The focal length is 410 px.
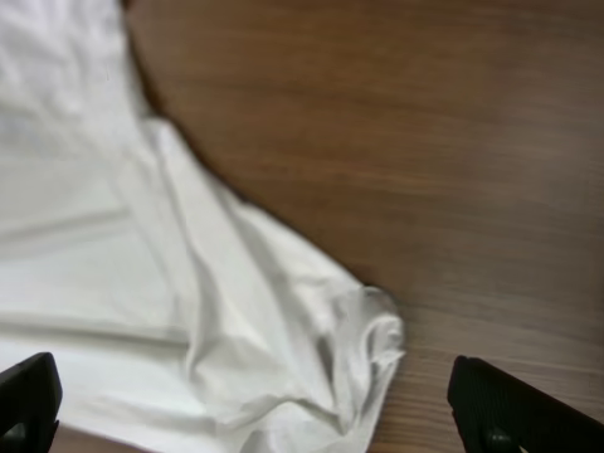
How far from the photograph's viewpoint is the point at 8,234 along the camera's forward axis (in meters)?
0.276

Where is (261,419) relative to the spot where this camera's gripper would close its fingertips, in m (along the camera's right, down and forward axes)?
(-0.024, 0.120, 0.230)

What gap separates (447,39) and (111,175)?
0.225 m

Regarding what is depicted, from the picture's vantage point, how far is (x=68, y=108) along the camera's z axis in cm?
24.7

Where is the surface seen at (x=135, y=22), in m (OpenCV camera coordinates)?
(-0.099, -0.121, 0.231)

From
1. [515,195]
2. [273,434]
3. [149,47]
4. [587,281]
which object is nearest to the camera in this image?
[149,47]

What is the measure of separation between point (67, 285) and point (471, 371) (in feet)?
0.964

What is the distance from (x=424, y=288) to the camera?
30.3 centimetres

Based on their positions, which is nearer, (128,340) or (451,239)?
(451,239)

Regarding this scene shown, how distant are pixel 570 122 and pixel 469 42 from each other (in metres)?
0.082

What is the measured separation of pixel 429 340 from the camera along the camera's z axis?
1.048 ft

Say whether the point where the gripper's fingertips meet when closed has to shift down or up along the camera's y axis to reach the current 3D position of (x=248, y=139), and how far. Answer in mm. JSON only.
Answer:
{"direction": "up", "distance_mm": 91}

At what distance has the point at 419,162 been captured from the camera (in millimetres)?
269

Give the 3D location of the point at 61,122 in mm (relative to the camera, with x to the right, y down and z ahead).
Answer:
(-156, -68, 250)

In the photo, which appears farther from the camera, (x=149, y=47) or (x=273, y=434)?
(x=273, y=434)

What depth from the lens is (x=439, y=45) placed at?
0.802 feet

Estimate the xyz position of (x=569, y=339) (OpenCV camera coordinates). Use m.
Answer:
(0.198, 0.084, 0.322)

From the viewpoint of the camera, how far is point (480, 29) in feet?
0.795

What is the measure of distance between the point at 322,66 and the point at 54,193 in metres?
0.198

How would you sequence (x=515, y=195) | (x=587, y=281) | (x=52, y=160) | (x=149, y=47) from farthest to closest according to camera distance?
(x=587, y=281), (x=515, y=195), (x=52, y=160), (x=149, y=47)

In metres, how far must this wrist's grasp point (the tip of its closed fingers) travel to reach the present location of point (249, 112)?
0.192

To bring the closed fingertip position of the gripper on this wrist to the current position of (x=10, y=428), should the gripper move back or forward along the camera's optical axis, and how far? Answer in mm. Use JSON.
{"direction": "back", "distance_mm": 23}

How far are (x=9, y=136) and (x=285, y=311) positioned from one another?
0.225 meters

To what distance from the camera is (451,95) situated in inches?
10.04

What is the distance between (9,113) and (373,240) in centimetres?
25.6

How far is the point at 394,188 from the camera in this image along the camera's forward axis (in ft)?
0.901

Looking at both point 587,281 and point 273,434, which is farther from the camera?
point 273,434
